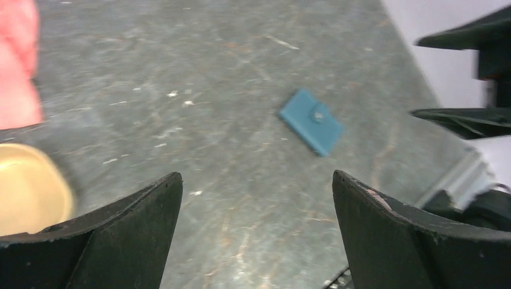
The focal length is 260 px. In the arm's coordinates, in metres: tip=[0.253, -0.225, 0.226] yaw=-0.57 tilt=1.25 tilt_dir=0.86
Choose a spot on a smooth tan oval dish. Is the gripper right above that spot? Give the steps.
Smooth tan oval dish: pixel (36, 194)
Spot straight below the gripper: (192, 211)
Error right in the picture ≈ -0.165 m
Error up in the picture ≈ 0.012 m
Picture right, in the arm's axes = (cos(yaw), sin(yaw)) = (cos(-0.57), sin(-0.57)) = (0.842, -0.540)
Picture up, in the arm's axes = (-sin(yaw), cos(yaw)) = (0.540, 0.842)
Move = error right × picture right + error up × picture up = -0.165 × (0.842, -0.540) + 0.012 × (0.540, 0.842) = (-0.132, 0.099) m
Goal = tip + move = (0.253, -0.225) + (-0.132, 0.099) = (0.121, -0.126) m
Distance to move = √((-0.132)² + 0.099²) = 0.165 m
Lined up (within 0.02 m)? 0.165 ≥ 0.02, so no
